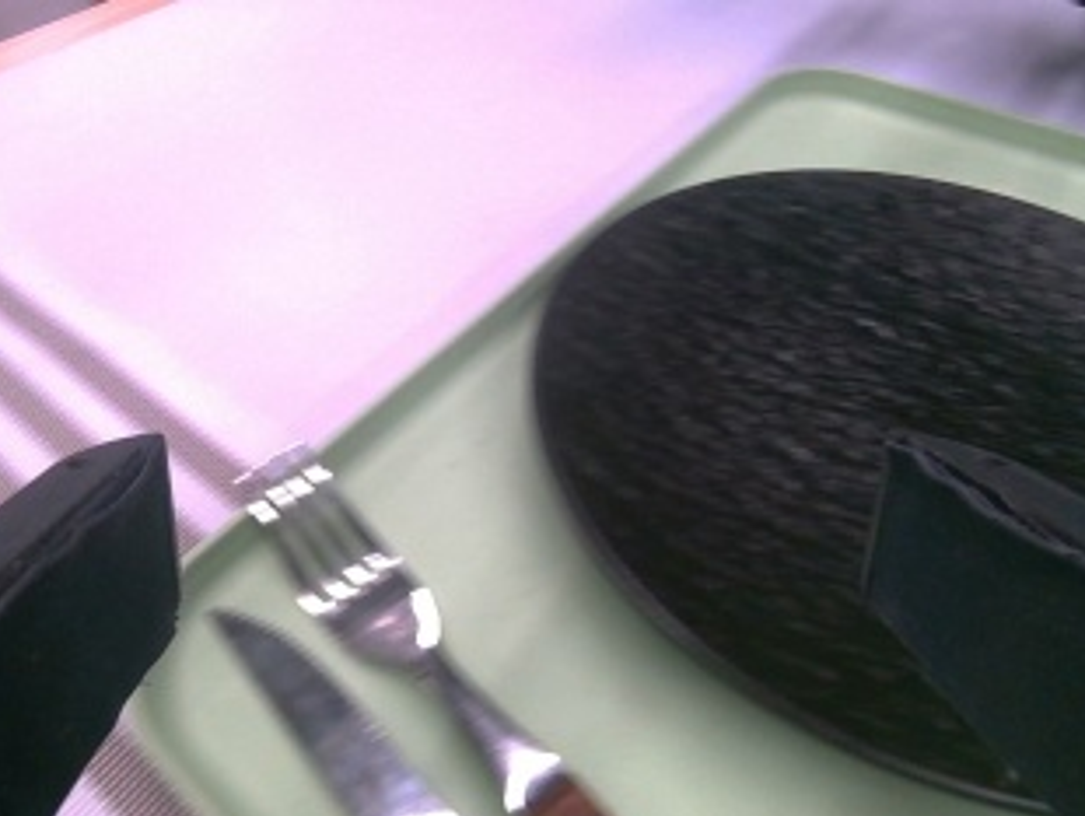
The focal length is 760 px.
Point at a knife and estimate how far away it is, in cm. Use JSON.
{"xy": [393, 803], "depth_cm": 16.0}
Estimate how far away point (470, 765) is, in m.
0.165
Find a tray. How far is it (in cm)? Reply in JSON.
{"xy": [705, 772], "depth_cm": 16.2}
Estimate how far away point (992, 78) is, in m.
0.351
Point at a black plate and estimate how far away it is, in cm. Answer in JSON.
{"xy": [803, 309], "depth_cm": 23.3}
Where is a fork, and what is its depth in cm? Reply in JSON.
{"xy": [362, 593], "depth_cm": 19.2}
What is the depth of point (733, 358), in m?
0.222
